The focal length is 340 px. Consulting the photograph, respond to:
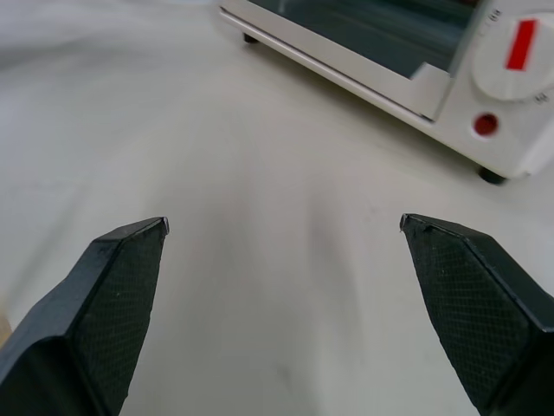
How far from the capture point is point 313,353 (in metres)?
0.138

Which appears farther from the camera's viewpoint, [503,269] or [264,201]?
[264,201]

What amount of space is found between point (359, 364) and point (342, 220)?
81 mm

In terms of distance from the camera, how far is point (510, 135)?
0.637 ft

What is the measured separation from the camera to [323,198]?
0.681 ft

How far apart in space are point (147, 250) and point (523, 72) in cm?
19.7

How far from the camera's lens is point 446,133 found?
22.2cm

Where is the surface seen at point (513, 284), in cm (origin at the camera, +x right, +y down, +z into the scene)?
(4.4, 1.4, 6.2)

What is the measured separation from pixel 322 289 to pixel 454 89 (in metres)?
0.150

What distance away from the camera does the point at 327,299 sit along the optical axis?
15.6 centimetres

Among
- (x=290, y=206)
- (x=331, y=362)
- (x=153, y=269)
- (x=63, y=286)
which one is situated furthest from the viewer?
(x=290, y=206)

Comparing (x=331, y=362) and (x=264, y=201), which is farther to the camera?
(x=264, y=201)

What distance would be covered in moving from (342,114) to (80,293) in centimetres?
25.3

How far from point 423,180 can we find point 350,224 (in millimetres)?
68

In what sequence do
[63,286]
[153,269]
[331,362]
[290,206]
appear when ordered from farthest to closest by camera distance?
1. [290,206]
2. [331,362]
3. [153,269]
4. [63,286]

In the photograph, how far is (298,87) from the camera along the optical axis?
305 millimetres

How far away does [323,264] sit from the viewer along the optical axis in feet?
0.560

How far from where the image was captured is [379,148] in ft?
0.811

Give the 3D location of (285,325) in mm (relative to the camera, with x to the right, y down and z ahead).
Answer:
(5, 51, 147)

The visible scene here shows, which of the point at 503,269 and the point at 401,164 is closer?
the point at 503,269

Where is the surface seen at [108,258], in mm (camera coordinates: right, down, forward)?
(-33, 10, 68)

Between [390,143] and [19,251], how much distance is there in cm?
24.2

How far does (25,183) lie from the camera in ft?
0.680
